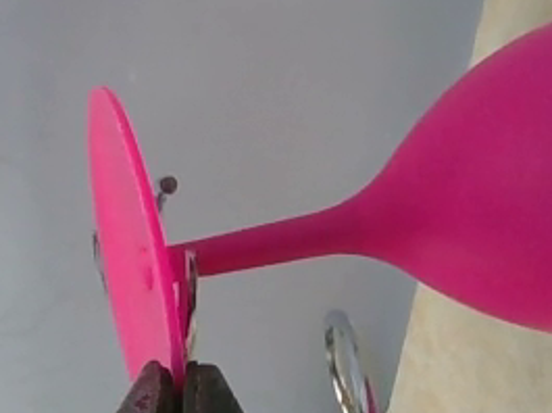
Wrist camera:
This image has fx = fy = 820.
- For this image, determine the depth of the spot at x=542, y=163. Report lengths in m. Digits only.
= 0.165
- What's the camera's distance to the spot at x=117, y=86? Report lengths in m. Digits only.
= 0.541
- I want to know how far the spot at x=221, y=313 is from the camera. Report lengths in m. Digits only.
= 0.644
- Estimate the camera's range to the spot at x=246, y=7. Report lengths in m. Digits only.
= 0.540
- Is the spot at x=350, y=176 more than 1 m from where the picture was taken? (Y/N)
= N.
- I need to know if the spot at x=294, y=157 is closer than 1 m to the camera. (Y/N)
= Y.
